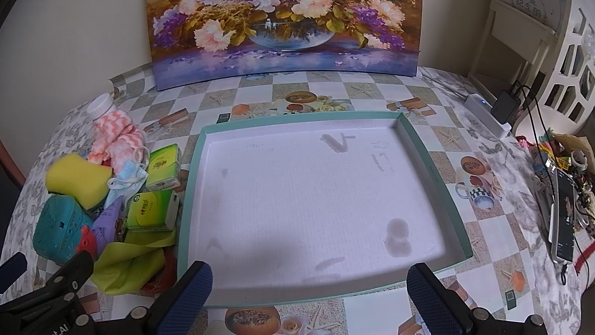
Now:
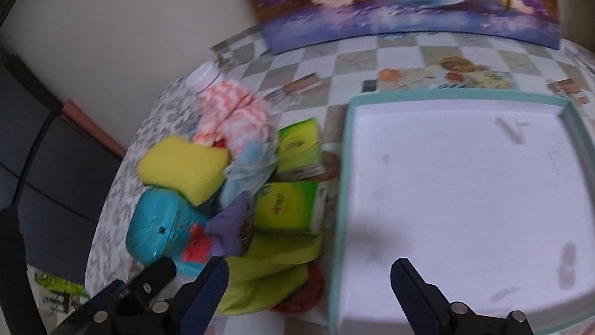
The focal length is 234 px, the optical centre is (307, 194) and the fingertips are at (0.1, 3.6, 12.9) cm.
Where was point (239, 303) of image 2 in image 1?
[117, 282]
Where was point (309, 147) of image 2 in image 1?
[169, 165]
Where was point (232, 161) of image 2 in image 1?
[114, 176]
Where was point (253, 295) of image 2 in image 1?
[126, 276]
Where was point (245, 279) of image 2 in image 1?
[119, 259]
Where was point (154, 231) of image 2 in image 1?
[55, 226]
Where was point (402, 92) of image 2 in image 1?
[244, 121]
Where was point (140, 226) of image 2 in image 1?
[45, 223]
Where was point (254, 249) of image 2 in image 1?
[127, 240]
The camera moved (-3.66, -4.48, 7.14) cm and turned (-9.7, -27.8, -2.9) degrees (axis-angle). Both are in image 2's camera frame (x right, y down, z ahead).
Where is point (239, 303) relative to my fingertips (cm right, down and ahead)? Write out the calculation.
Same point in image 1: (117, 282)
Lens distortion: too large to triangulate
Depth ~ 17.6 cm
Right of the camera ~ -5.7 cm
Down from the camera ~ 9.1 cm
From the fingertips = (right, down, depth) - fingertips = (-5.7, 9.1, 17.6) - (0.1, 3.6, 12.9) = (-5.8, 5.5, 4.7) cm
Between the fingers? no
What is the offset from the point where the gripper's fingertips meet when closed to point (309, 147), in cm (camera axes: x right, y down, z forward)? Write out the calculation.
Same point in image 1: (169, 165)
Lens distortion: too large to triangulate
Depth ~ 23.5 cm
Right of the camera = (x - centre x) * depth / focal length = (309 - 307) * 23.5 / 234 = 0.2 cm
Down from the camera = (y - centre y) * depth / focal length = (147 - 194) * 23.5 / 234 = -4.7 cm
From the fingertips = (right, down, depth) - fingertips = (0.2, -4.7, 23.5) - (0.1, 3.6, 12.9) = (0.1, -8.3, 10.6) cm
Between the fingers? no
